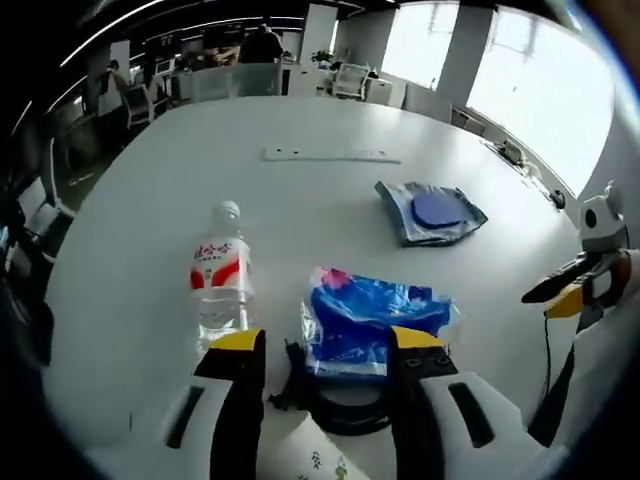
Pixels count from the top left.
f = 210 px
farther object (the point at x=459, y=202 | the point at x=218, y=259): the point at x=459, y=202
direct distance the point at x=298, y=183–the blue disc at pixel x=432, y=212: 215 mm
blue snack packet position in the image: x=370, y=318
